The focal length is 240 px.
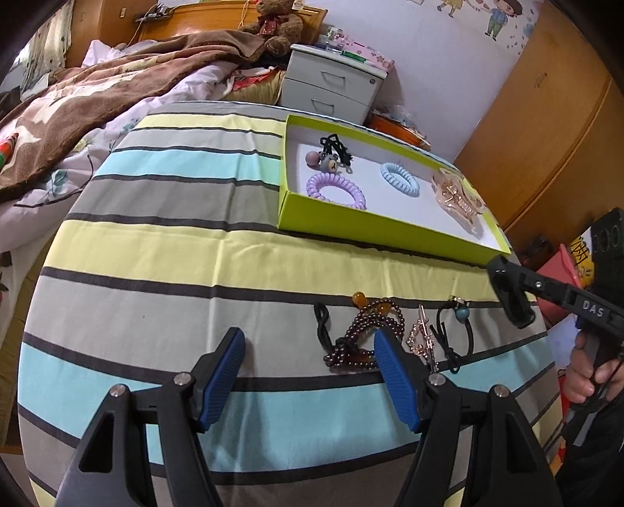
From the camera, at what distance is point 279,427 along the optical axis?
0.333 ft

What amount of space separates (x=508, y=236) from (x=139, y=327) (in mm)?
982

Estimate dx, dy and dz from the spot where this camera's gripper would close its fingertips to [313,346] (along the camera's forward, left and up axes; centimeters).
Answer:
(0.1, -0.3, -1.0)

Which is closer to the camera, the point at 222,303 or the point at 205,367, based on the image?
the point at 205,367

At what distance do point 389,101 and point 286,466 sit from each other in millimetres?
1530

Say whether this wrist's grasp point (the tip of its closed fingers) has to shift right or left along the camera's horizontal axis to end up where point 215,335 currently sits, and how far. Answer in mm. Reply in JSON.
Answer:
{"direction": "left", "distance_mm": 50}

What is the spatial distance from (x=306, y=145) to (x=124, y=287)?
0.23 metres

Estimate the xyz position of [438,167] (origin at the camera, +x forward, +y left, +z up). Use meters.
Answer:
(0.287, -0.186, 0.144)

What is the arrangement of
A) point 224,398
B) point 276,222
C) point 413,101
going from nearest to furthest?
1. point 224,398
2. point 276,222
3. point 413,101

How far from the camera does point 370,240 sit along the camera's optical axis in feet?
0.60

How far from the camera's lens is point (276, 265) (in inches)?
6.07

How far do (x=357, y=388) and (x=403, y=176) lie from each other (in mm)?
260

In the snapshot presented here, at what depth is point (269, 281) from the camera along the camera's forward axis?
14.6 centimetres

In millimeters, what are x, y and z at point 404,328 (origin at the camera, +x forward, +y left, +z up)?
(151, -65, -41)

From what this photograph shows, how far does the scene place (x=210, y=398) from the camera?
0.225ft

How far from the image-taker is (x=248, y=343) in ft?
0.40

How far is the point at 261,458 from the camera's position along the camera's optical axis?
0.09 m

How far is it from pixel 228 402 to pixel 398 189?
10.23 inches

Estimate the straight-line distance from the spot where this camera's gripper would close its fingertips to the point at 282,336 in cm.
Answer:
1.5

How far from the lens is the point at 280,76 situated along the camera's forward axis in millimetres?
784

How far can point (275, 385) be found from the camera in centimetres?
11.4

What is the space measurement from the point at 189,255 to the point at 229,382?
8.6 centimetres

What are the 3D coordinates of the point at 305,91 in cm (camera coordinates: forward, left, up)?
(81.1, 1.4, 74.3)

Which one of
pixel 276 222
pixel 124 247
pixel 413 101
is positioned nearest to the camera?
pixel 124 247

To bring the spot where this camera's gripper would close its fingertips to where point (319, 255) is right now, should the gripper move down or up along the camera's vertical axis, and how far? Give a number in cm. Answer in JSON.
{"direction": "up", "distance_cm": 4.4}

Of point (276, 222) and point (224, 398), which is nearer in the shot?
point (224, 398)

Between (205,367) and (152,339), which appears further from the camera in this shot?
(152,339)
